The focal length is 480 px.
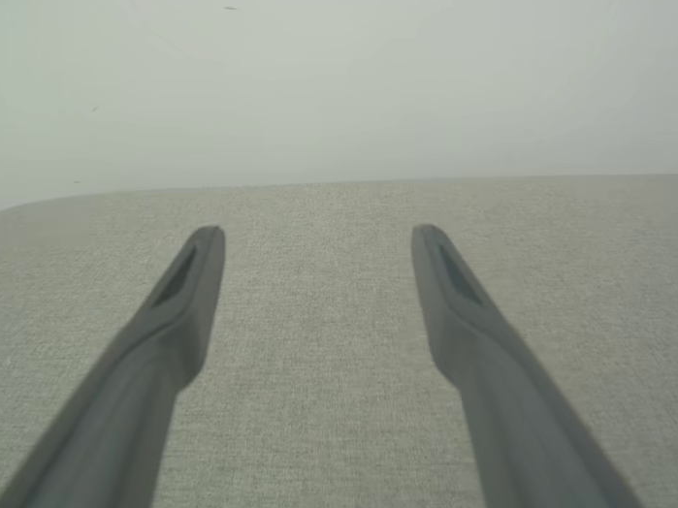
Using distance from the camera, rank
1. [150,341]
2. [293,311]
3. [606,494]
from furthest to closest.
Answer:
[293,311] → [150,341] → [606,494]

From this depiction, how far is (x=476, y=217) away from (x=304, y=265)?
0.156m

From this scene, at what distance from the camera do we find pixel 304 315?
31.0cm

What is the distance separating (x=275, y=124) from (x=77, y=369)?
1.479ft

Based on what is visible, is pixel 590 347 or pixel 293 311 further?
pixel 293 311

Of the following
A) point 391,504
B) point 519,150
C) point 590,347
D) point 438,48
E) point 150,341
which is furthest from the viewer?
point 519,150

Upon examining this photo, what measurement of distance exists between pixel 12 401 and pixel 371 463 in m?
0.203

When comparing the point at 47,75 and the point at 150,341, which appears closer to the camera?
the point at 150,341

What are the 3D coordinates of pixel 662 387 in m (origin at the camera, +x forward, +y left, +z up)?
(0.250, -0.170, -0.070)

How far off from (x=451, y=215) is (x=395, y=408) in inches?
8.07

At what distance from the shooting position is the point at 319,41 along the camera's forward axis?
1.935ft

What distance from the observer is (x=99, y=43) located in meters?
0.595

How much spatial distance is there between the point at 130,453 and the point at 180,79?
640 mm

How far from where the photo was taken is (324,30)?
582 millimetres

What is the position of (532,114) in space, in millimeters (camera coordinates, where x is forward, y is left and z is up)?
(638, -270, 193)

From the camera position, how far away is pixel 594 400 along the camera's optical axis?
247mm

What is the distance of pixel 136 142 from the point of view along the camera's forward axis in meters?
0.672

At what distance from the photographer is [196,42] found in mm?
592

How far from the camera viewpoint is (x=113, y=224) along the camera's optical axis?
0.440 m

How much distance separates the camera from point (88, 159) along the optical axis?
2.265 feet

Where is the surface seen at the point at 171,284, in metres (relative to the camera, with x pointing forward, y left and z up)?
(0.090, 0.031, -0.006)

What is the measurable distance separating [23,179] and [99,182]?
0.398ft

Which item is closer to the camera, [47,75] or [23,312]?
[23,312]
